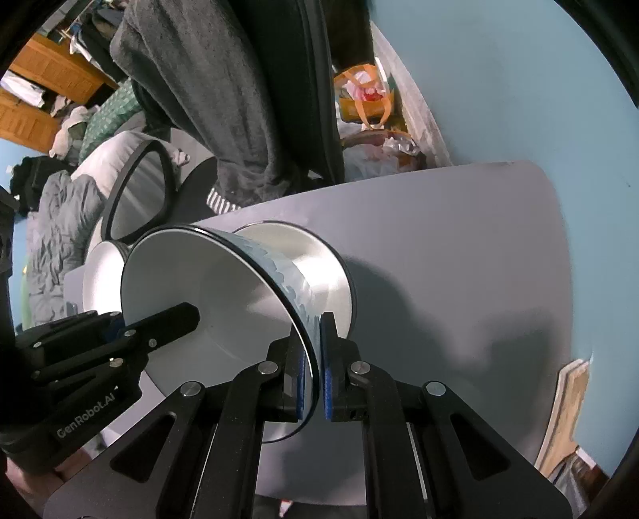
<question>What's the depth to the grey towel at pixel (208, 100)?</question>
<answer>29.0cm</answer>
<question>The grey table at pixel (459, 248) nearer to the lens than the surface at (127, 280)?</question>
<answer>no</answer>
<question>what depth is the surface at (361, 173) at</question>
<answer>62.7cm</answer>
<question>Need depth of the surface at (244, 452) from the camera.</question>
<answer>4.5cm</answer>
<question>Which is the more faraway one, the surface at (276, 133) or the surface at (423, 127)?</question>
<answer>the surface at (423, 127)</answer>
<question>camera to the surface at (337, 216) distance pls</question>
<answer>21.5cm</answer>
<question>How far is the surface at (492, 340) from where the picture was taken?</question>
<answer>17.0cm</answer>
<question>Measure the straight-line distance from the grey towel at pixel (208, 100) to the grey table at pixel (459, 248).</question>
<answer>38.0cm</answer>
